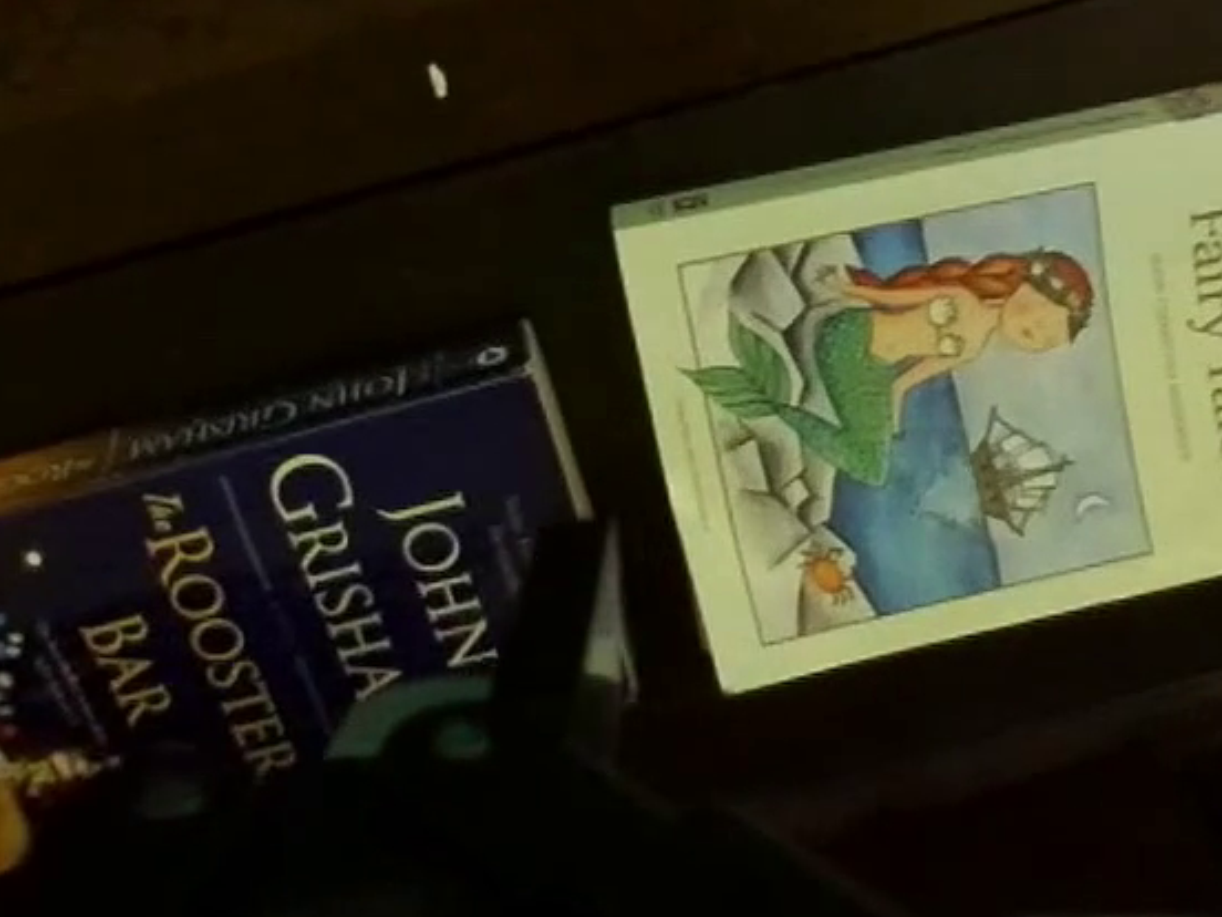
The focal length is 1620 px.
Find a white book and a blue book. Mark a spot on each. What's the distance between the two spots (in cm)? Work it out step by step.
White book: at (992, 388), depth ≈ 43.4 cm
Blue book: at (215, 521), depth ≈ 40.7 cm
Difference across the image ≈ 20.1 cm
Depth difference = 43.4 - 40.7 = 2.7 cm
Distance = √(difference across the image² + depth difference²) = √(20.1² + 2.7²) = 20.3 cm
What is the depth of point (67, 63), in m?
0.407
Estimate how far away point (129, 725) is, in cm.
42.7
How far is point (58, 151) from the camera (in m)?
0.415
